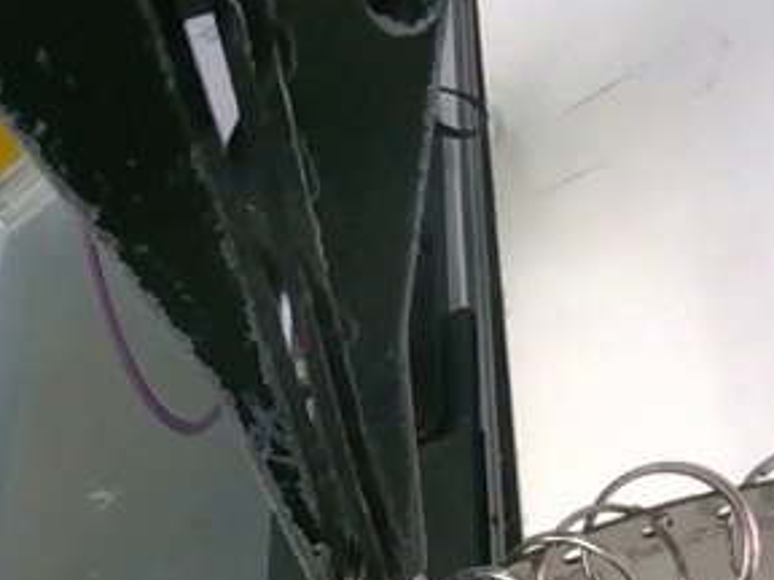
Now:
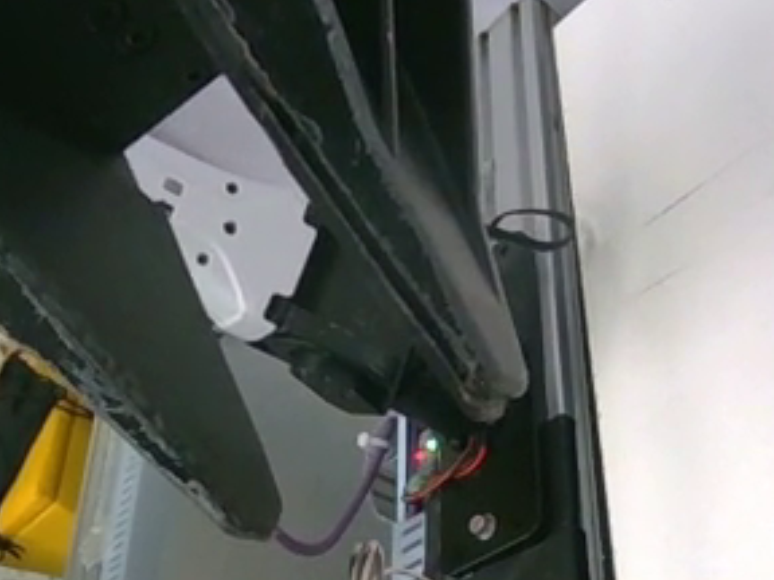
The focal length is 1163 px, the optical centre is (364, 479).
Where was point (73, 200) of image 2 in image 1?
moved
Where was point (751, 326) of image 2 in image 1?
[671, 231]
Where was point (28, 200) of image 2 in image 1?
moved
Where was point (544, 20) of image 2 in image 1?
out of view
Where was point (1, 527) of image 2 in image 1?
out of view
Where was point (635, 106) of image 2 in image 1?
out of view
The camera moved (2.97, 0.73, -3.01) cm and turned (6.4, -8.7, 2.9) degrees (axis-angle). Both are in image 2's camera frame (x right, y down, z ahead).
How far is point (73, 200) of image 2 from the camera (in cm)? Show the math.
In image 1: it moved, so can't triangulate
Estimated depth ≈ 17.2 cm
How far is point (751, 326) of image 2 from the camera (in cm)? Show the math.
In image 1: (671, 231)
Lens distortion: small
Without the rotation = (671, 231) rotated by (-6.4, 8.7, -2.9) degrees = (851, 335)
Parallax in x = 851 - 751 = 100 px
Pixels from centre = 851 - 364 = 487 px
Depth = (focal length · move right - pixels from centre · move ahead) / parallax = (1163 · 2.97 - 487 · (-3.01)) / 100 = (3454.11 - (-1465.87)) / 100 = 4919.98 / 100 = 49.2 cm
